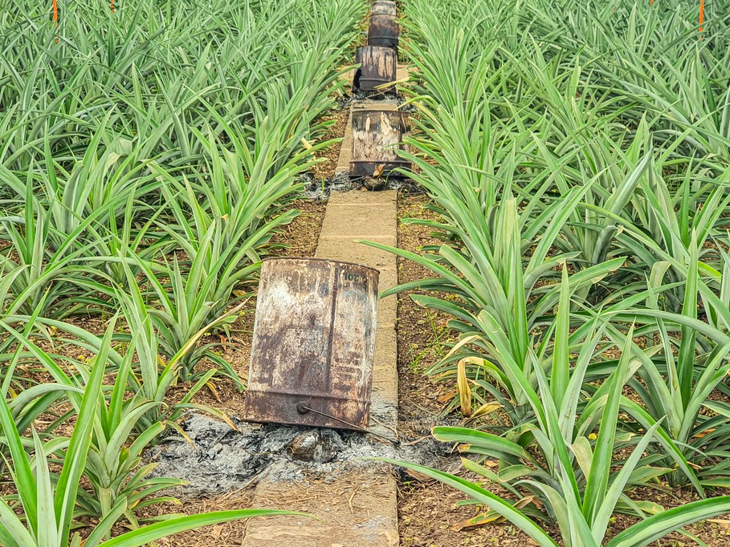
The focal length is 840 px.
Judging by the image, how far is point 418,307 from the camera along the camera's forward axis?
2.92 m

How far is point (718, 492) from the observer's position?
173 centimetres

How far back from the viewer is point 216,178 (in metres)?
2.79

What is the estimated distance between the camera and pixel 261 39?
16.0 ft

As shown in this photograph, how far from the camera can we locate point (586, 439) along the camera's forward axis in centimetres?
152

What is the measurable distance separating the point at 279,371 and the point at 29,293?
25.2 inches

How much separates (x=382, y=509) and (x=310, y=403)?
1.12 feet

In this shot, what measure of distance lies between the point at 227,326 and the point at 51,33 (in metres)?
2.69

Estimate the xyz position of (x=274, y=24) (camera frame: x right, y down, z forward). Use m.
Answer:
(-0.58, -1.60, 5.40)

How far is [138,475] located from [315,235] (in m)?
1.89

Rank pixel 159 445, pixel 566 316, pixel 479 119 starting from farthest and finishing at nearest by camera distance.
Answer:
1. pixel 479 119
2. pixel 159 445
3. pixel 566 316

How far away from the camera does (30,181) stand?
246 centimetres

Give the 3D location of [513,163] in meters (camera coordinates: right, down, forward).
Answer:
(0.44, -0.33, 2.51)

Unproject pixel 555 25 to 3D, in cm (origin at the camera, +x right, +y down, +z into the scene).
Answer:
(113, -148, 500)

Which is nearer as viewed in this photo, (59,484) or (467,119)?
(59,484)

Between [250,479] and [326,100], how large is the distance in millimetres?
3239

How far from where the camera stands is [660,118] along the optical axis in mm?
3482

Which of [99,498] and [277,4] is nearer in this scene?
[99,498]

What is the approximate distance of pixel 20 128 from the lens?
3081mm

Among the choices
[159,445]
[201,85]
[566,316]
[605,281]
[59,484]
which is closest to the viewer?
[59,484]

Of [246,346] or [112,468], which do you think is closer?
[112,468]

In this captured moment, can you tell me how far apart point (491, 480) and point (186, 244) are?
1.20m

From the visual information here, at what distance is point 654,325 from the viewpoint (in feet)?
6.29
